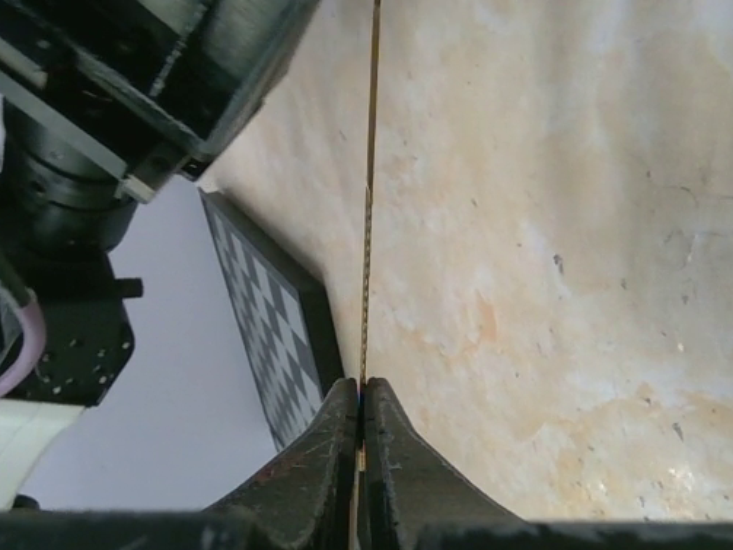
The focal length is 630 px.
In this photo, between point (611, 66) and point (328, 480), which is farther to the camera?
point (611, 66)

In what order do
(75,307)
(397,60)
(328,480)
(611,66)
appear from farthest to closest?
(75,307)
(397,60)
(611,66)
(328,480)

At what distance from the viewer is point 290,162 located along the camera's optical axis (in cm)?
41.0

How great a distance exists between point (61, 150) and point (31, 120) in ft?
0.044

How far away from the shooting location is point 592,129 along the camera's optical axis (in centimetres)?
15.8

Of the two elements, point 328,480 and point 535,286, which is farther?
point 535,286

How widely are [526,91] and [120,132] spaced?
0.126 meters

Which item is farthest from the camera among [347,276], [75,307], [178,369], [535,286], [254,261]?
[178,369]

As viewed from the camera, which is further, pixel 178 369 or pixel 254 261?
pixel 178 369

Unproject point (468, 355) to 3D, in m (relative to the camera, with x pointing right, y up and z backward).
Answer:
(0.043, -0.034, -0.262)

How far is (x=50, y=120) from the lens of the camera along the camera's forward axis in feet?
0.659

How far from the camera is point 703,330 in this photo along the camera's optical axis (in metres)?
0.144

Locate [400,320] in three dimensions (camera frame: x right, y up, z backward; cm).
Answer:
(1.7, -2.3, -32.3)

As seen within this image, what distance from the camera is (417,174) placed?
25.2 cm

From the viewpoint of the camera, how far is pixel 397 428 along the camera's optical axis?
10.7 centimetres

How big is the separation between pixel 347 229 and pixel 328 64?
89mm

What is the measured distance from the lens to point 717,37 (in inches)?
4.73

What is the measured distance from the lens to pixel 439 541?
32 mm

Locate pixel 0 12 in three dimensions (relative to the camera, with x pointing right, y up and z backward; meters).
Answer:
(-0.106, 0.076, -0.186)

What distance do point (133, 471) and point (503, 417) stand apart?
789 millimetres

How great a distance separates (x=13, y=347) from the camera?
28.5 cm

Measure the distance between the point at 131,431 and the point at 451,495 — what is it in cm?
90.7

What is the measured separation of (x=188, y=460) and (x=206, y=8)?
855mm
